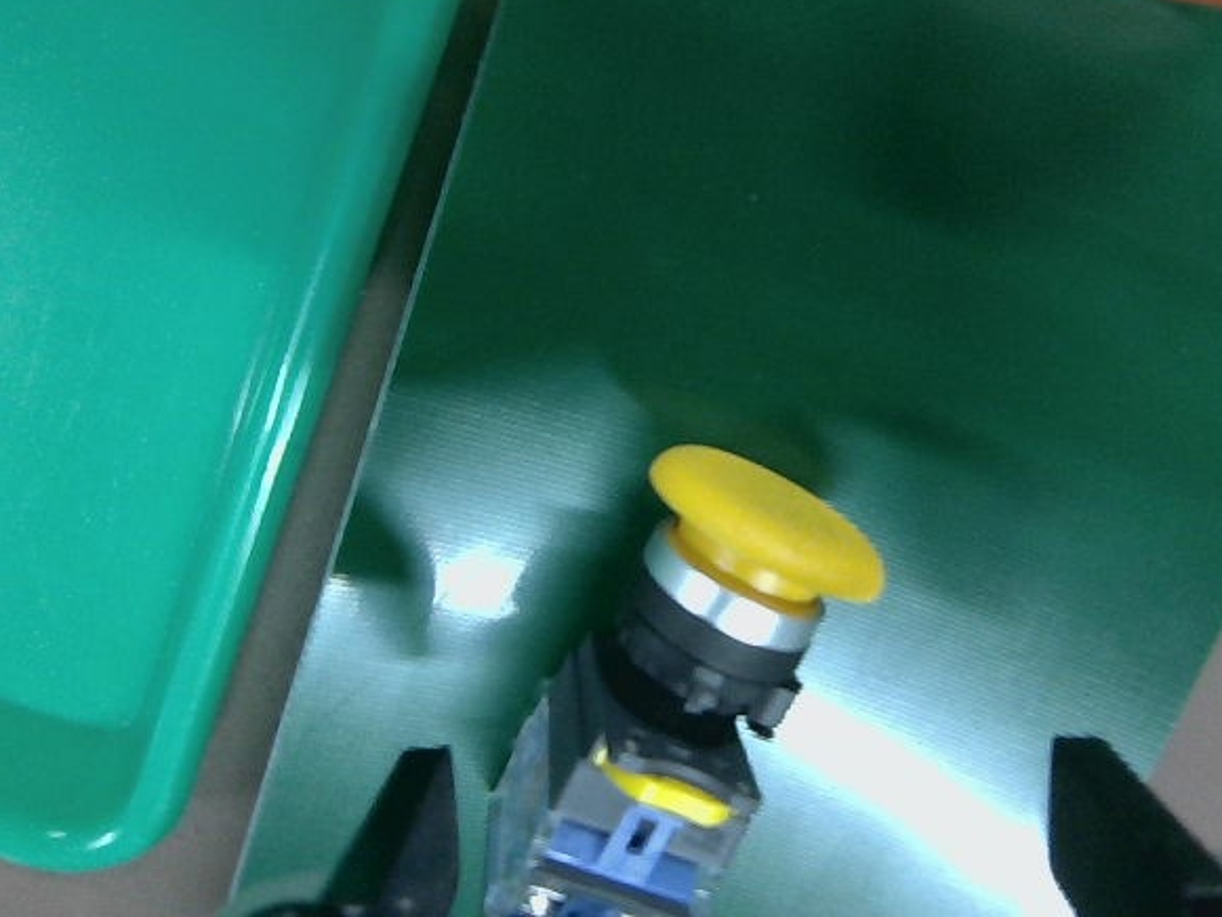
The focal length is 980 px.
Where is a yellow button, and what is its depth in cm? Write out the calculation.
Position in the image: (749, 522)
Endpoints: (651, 477), (882, 587)
Size in pixels = sqrt((882 - 651)**2 + (587 - 477)**2) = 256 px
True size ~ 3.8 cm
Depth = focal length * true size / size in pixels = 980 * 3.8 / 256 = 14.5 cm
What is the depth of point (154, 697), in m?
0.23
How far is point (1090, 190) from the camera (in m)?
0.15
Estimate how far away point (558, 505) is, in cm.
16.2
